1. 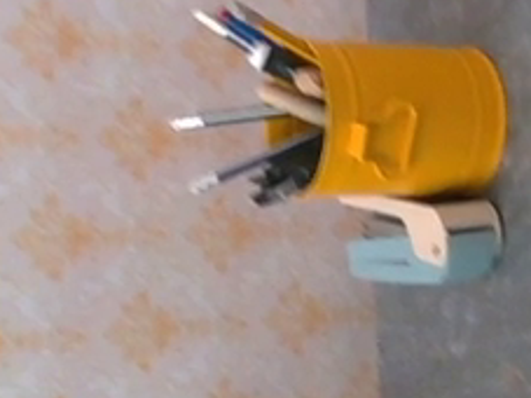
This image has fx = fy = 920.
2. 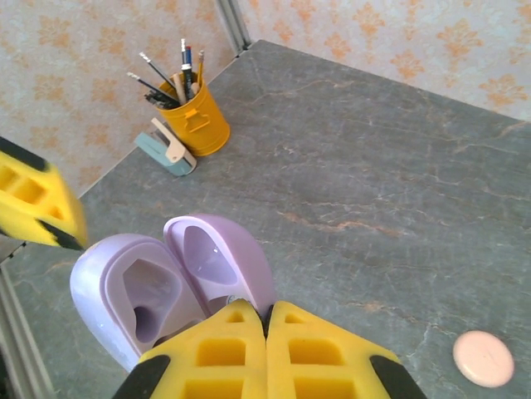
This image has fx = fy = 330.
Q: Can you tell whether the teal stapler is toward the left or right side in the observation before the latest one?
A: right
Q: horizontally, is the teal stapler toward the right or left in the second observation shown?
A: left
